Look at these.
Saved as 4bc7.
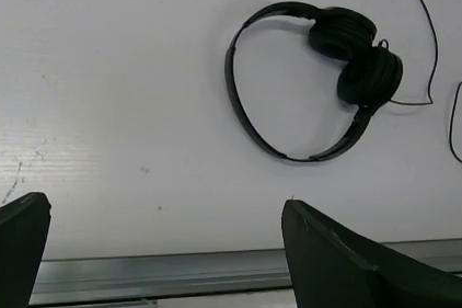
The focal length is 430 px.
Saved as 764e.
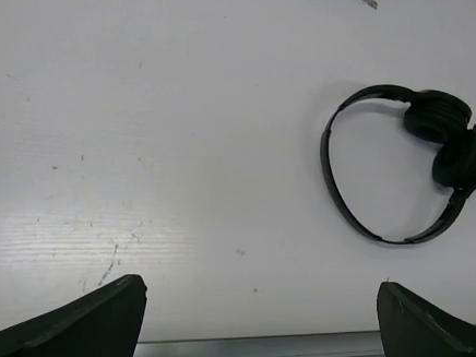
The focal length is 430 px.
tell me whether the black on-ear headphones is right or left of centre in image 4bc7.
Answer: right
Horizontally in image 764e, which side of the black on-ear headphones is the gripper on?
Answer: left
